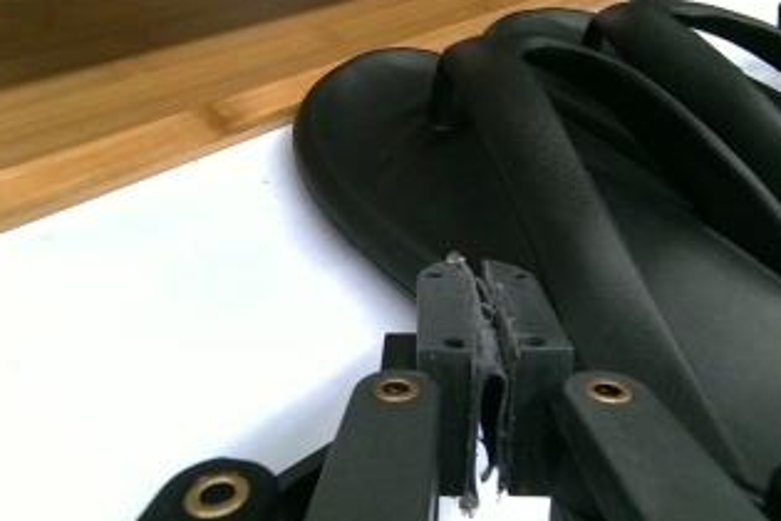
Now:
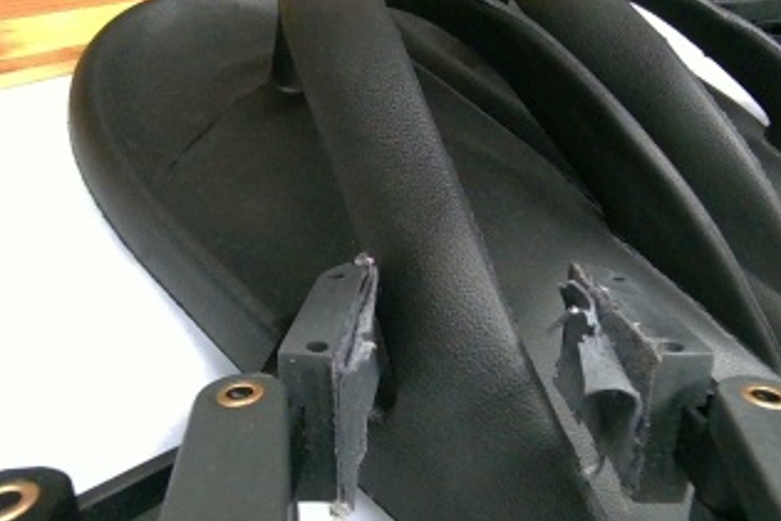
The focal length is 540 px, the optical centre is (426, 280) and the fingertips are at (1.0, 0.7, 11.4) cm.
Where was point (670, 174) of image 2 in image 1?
[748, 176]
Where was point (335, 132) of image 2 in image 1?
[505, 159]
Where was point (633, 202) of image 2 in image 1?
[718, 199]
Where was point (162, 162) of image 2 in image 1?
[367, 185]
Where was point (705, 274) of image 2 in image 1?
out of view
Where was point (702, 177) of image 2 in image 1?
[775, 175]
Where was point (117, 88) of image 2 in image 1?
[327, 134]
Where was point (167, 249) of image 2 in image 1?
[389, 246]
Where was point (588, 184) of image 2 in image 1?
[681, 187]
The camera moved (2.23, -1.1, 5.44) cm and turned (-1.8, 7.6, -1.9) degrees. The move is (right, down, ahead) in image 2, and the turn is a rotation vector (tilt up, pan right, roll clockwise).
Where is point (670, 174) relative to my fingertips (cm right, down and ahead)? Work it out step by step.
In image 1: (748, 176)
Lens distortion: small
With the camera's turn undone = (748, 176) rotated by (1.8, -7.6, 1.9) degrees = (662, 175)
Parallax in x = 662 − 670 = -8 px, too small to triangulate
Depth ≈ 15.8 cm
Right of the camera = (x − centre x) × depth / focal length = (670 − 426) × 15.8 / 540 = 7.1 cm
Down from the camera = (y − centre y) × depth / focal length = (174 − 280) × 15.8 / 540 = -3.1 cm
Offset = (right, down, depth) − fingertips = (7.1, -3.1, 15.8) − (1.0, 0.7, 11.4) = (6.1, -3.8, 4.4) cm
Between the fingers? no
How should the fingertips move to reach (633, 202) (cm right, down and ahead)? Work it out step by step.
In image 1: (718, 199)
Lens distortion: small
With the camera's turn undone = (718, 199) rotated by (1.8, -7.6, 1.9) degrees = (635, 195)
Parallax in y = 195 − 202 = -7 px, too small to triangulate
Depth ≈ 16.5 cm
Right of the camera = (x − centre x) × depth / focal length = (633 − 426) × 16.5 / 540 = 6.3 cm
Down from the camera = (y − centre y) × depth / focal length = (202 − 280) × 16.5 / 540 = -2.4 cm
Offset = (right, down, depth) − fingertips = (6.3, -2.4, 16.5) − (1.0, 0.7, 11.4) = (5.3, -3.1, 5.1) cm
Between the fingers? no
